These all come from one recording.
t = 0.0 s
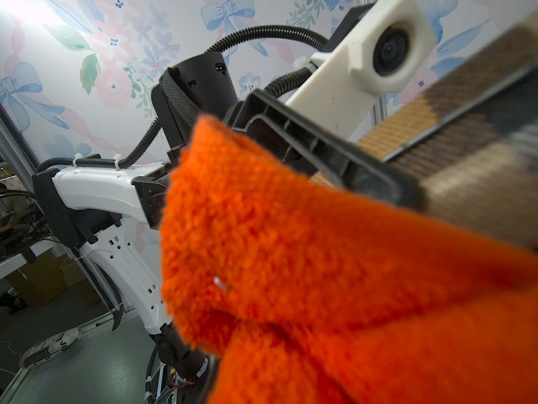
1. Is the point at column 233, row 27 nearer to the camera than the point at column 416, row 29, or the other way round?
the point at column 416, row 29
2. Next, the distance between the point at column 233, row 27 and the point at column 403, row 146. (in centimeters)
70.5 centimeters
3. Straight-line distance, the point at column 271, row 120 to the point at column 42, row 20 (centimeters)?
75.4 centimeters
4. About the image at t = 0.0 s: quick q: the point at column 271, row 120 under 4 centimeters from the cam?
no
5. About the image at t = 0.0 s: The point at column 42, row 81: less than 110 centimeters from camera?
yes
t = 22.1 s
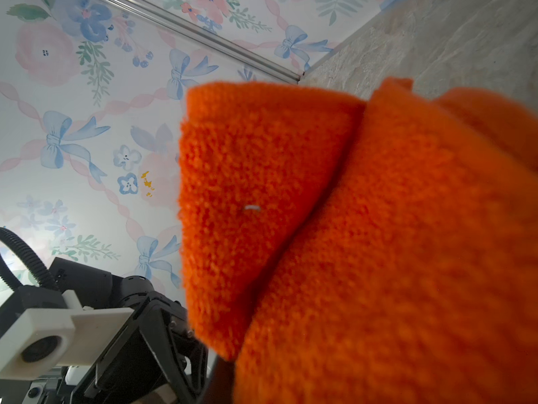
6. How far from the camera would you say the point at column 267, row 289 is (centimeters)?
6.5 centimeters
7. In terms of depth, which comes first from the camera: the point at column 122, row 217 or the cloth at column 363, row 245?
the cloth at column 363, row 245
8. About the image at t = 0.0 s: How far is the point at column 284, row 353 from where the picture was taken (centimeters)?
5.2 centimeters
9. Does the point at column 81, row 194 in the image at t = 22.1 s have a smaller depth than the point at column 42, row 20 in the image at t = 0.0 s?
no
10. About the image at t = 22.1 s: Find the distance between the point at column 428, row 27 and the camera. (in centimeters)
39.1 centimeters
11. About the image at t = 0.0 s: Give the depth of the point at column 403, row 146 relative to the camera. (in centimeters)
5.1 centimeters
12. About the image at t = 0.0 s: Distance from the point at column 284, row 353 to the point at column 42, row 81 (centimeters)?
78.7 centimeters
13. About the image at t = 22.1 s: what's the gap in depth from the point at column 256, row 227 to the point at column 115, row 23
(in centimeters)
57.7 centimeters
